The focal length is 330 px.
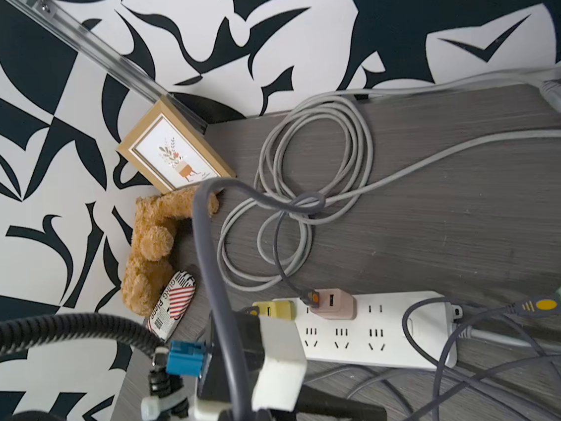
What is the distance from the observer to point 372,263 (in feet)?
1.452

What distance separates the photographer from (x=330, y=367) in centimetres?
42.6

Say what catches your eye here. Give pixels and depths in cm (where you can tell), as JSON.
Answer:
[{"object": "power strip", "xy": [369, 342], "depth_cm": 38.2}, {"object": "grey cable", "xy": [206, 253]}, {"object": "pink adapter", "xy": [332, 305], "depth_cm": 37.5}]

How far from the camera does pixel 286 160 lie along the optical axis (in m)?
0.596

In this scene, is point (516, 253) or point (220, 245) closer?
point (516, 253)

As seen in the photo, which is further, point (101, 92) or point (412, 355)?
point (101, 92)

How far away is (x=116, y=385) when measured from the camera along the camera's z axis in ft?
2.372

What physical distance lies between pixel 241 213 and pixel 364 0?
345 mm

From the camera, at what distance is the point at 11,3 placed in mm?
539

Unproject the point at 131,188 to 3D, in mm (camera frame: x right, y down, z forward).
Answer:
(-338, -44, 724)

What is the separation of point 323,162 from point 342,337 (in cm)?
25.7

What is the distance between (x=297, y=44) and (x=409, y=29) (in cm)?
15.1

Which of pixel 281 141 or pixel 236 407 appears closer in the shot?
pixel 236 407

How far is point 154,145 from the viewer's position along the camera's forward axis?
622 mm

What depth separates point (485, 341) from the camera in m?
0.349

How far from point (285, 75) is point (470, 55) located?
0.861ft

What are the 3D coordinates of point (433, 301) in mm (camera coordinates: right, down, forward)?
(156, 89, 358)

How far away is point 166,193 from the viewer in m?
0.664
